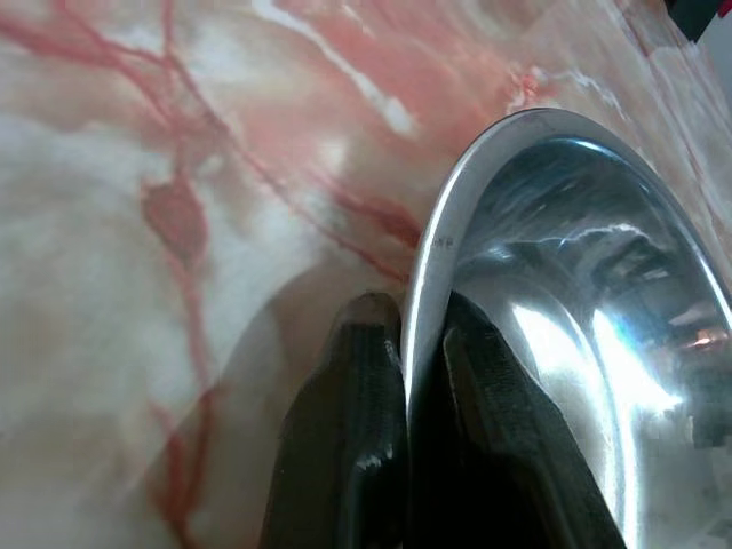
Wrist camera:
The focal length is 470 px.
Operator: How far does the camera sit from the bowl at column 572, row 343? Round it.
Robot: About 0.17 meters
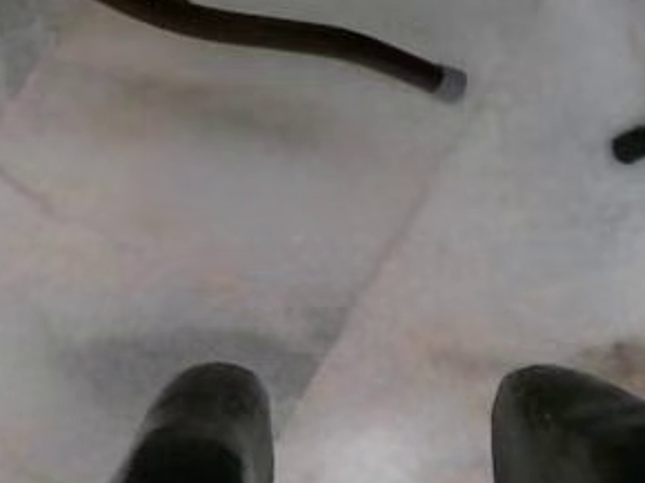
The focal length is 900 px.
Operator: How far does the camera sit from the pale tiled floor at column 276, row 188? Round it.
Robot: About 0.70 meters
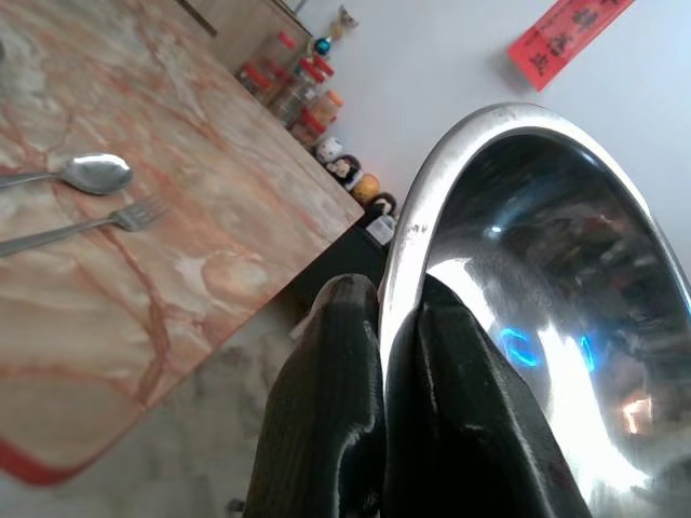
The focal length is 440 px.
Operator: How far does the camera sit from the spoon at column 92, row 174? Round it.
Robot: About 0.32 meters
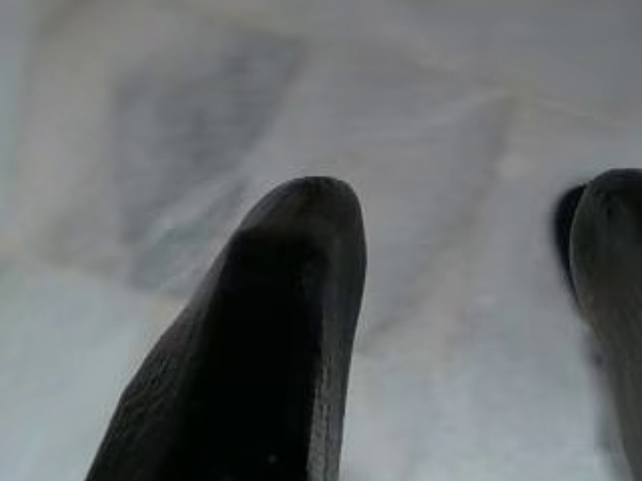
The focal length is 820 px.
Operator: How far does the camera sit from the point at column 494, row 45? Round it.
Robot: About 0.65 meters
